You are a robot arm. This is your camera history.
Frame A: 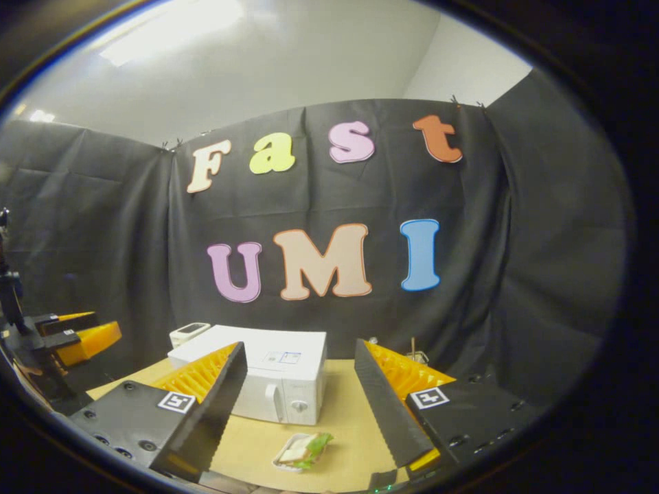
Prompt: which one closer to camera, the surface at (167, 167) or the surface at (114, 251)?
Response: The surface at (114, 251)

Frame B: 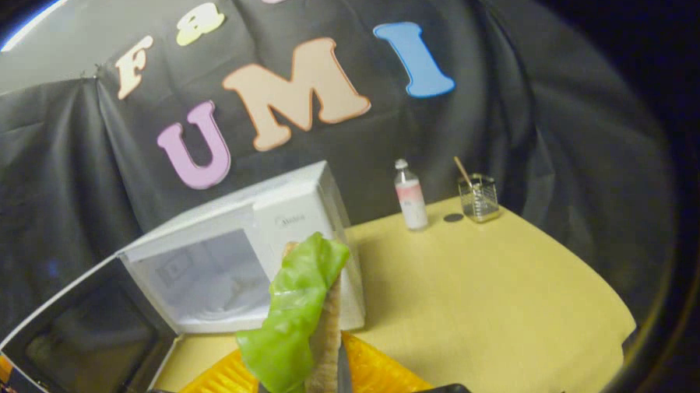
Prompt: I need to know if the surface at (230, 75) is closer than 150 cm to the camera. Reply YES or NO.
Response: YES

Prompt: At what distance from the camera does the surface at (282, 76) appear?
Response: Around 64.9 cm

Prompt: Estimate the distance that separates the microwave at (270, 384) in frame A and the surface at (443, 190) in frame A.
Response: Around 93.0 cm

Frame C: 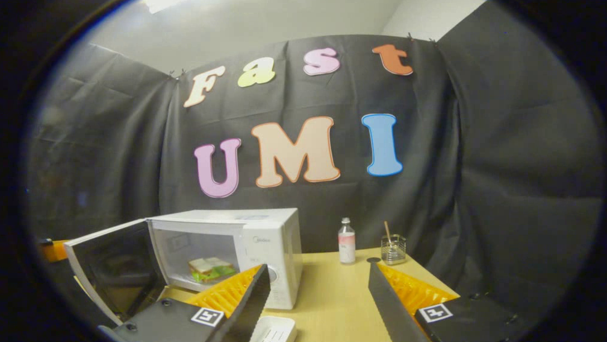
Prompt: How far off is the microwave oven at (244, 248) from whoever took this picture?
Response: Around 34.0 cm

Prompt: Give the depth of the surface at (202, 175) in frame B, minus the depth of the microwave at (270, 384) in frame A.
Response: 34.2 cm

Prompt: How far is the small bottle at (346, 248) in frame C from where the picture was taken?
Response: Around 61.6 cm

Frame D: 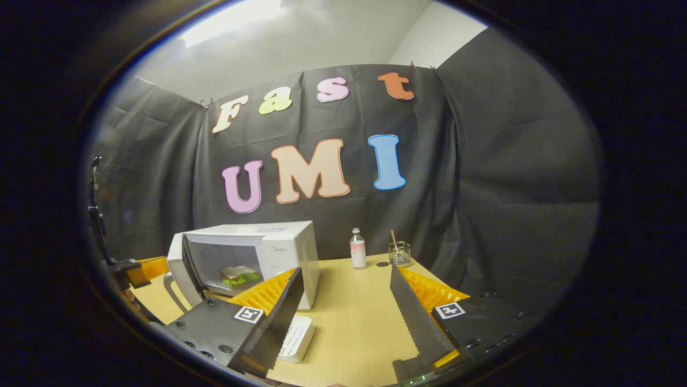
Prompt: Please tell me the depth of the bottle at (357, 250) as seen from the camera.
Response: Around 65.9 cm

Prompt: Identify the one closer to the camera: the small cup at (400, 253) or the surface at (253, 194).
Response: The small cup at (400, 253)

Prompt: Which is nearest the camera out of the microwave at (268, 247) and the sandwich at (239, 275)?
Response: The microwave

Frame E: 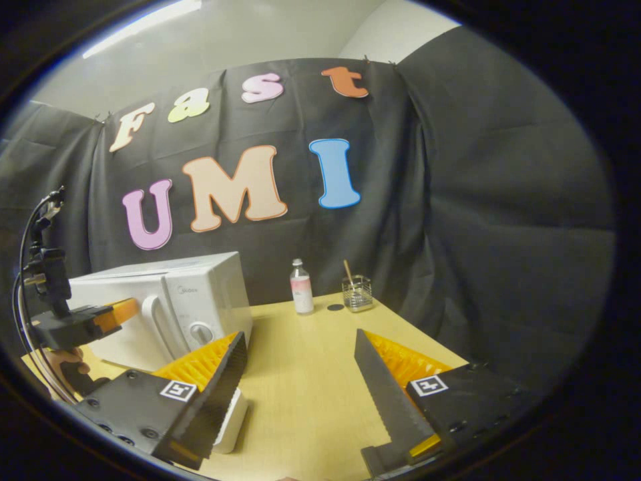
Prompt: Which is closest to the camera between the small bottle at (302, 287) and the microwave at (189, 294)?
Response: The microwave

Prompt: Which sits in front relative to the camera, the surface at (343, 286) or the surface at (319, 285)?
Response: The surface at (343, 286)

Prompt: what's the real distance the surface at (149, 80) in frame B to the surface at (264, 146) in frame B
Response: Around 63.0 cm

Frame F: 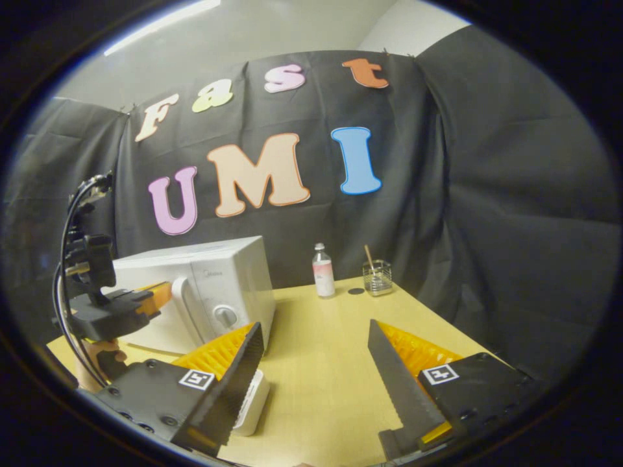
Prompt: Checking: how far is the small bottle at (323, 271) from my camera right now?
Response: Around 62.8 cm

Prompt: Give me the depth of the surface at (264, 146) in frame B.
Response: Around 71.0 cm

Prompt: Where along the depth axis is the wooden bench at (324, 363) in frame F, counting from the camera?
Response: Around 31.0 cm

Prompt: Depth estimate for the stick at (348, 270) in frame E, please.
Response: Around 69.0 cm

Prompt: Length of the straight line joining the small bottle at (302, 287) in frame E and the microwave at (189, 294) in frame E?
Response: Around 38.5 cm

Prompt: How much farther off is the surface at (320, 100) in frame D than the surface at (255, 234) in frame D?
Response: Around 46.3 cm

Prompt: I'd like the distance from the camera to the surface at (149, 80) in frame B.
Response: Around 65.0 cm

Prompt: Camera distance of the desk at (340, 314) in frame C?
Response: Around 31.1 cm

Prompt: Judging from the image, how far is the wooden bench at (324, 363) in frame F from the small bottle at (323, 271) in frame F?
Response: Around 34.6 cm

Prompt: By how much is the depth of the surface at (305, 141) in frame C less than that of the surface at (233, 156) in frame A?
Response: 12.7 cm

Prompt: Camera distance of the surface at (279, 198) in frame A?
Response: Around 88.3 cm

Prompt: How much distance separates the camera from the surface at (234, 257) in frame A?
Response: Around 90.8 cm

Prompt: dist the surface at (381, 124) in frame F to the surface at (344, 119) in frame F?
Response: Around 15.2 cm

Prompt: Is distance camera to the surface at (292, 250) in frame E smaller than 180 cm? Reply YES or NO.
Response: YES

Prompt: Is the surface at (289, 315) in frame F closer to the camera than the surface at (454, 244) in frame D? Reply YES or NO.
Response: YES

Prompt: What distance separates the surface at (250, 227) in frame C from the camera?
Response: Around 34.8 cm

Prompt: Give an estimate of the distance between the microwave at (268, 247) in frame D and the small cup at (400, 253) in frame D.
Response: Around 47.4 cm

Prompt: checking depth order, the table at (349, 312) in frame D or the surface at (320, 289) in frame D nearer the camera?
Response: The table at (349, 312) in frame D

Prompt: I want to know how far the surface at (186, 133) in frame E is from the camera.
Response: Around 67.4 cm

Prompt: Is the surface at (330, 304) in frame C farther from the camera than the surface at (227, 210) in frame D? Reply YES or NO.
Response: NO

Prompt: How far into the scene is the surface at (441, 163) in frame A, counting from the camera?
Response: Around 78.3 cm

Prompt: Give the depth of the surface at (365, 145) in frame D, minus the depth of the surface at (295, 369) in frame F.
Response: 49.7 cm

